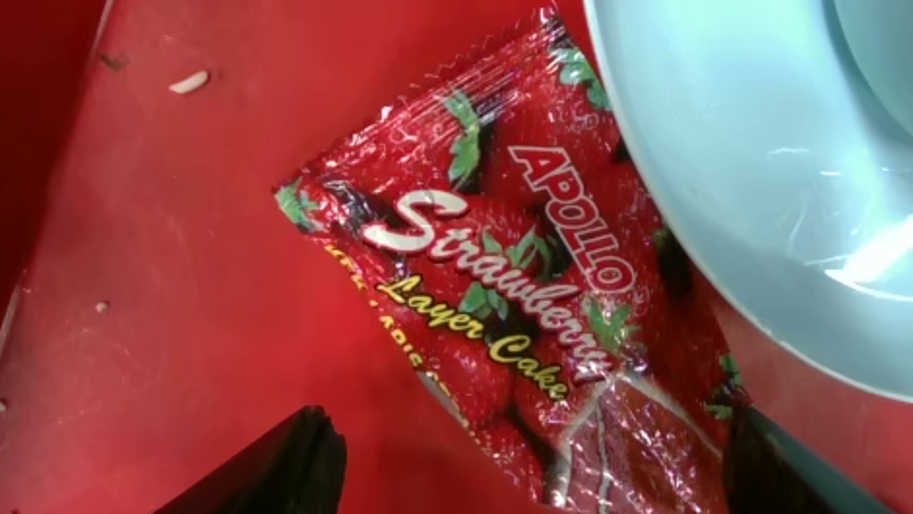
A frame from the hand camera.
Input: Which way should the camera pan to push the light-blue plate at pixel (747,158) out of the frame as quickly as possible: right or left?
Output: Left.
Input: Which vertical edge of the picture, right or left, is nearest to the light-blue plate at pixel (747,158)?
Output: Right.
